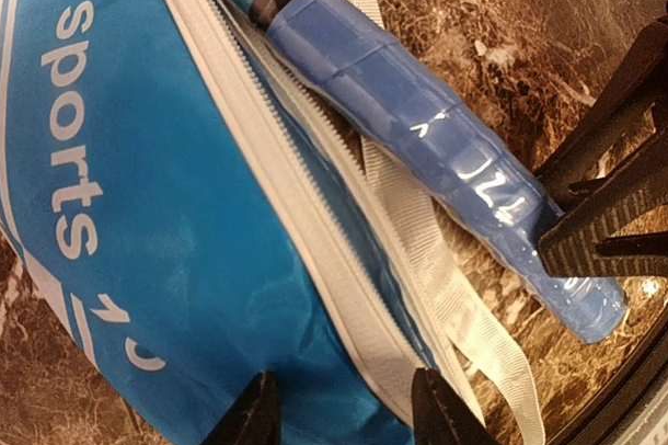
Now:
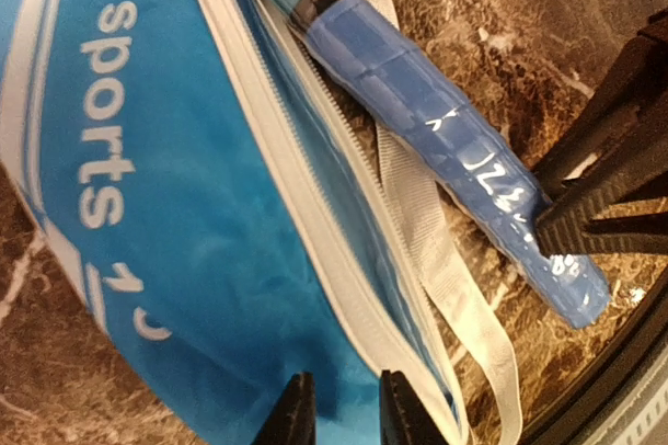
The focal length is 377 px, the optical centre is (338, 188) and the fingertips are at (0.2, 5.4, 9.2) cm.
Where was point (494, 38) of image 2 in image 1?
[493, 52]
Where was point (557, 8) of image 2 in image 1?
[564, 12]
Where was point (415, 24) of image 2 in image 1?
[401, 40]
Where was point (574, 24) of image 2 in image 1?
[583, 30]
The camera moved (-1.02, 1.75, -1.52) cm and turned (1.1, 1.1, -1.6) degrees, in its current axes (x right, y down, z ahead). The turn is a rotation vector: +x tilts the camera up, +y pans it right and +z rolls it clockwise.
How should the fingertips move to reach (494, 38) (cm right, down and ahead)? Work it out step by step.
Match in image 1: (493, 52)
Lens distortion: too large to triangulate
Estimated depth ≈ 14.5 cm
Right of the camera ≈ 6.8 cm
Down from the camera ≈ -6.5 cm
Offset = (right, down, depth) - fingertips = (6.8, -6.5, 14.5) - (0.2, 5.4, 9.2) = (6.6, -11.9, 5.3) cm
Between the fingers? no
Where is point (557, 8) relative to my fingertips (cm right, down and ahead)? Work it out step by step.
Match in image 1: (564, 12)
Lens distortion: too large to triangulate
Estimated depth ≈ 15.1 cm
Right of the camera ≈ 11.0 cm
Down from the camera ≈ -9.0 cm
Offset = (right, down, depth) - fingertips = (11.0, -9.0, 15.1) - (0.2, 5.4, 9.2) = (10.8, -14.4, 5.9) cm
Between the fingers? no
